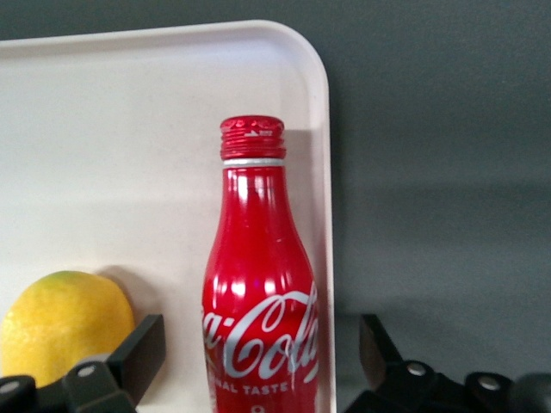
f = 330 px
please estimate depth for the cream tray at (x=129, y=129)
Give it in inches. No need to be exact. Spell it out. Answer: seven inches
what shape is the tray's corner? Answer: The visible corner is rounded.
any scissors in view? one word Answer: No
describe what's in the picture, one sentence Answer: A red Coca-Cola bottle and a yellow lemon-like fruit are on an off-white tray over a dark grey surface, with black gripper fingers at the bottom edge.
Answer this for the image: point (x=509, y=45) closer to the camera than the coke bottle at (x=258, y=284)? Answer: nope
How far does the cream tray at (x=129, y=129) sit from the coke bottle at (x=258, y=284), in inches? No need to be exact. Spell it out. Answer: five inches
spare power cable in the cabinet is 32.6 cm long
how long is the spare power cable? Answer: 32.6 cm
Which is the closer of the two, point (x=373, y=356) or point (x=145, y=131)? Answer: point (x=373, y=356)
